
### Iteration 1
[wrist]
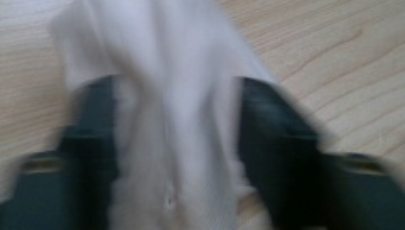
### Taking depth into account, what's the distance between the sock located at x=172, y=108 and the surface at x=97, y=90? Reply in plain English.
It's about 3.6 cm.


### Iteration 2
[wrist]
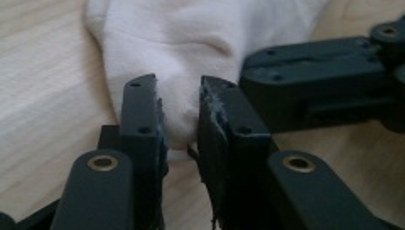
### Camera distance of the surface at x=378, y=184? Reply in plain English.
About 16.6 cm from the camera.

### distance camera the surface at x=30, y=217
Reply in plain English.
It's about 6.4 cm away.

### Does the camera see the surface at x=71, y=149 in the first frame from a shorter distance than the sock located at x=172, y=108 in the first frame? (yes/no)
Yes.

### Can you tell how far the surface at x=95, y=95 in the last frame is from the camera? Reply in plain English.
10.5 cm from the camera.

